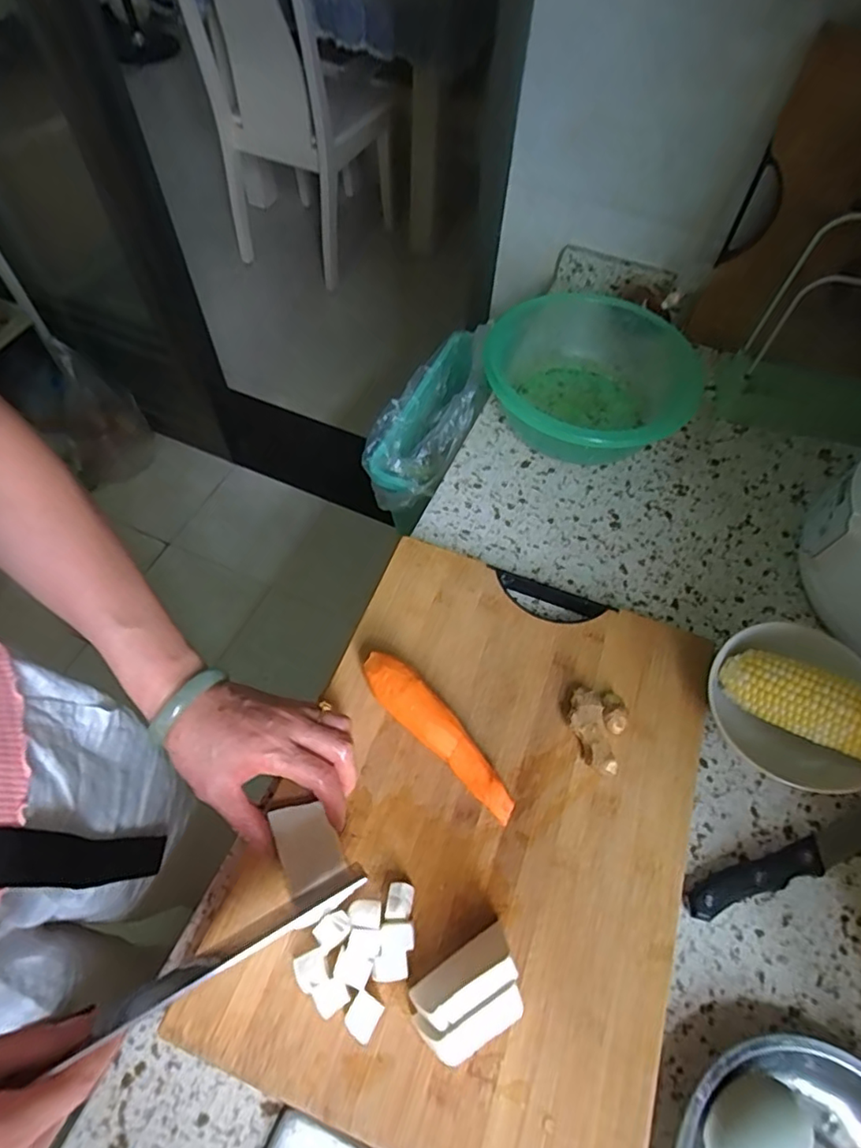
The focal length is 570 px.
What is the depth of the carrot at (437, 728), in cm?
43.4
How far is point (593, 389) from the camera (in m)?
0.603
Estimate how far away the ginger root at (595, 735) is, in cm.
44.7
